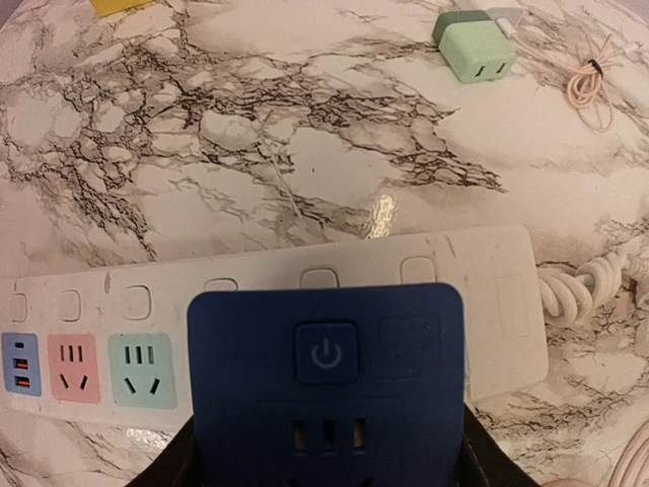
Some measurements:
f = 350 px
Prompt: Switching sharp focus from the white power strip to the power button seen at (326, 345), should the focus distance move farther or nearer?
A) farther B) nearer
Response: B)

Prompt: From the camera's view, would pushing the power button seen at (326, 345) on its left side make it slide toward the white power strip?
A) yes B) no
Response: B)

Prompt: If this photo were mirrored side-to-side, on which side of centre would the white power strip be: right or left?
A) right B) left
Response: A)

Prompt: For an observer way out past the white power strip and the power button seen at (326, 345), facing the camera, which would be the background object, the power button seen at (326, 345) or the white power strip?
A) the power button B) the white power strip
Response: A)

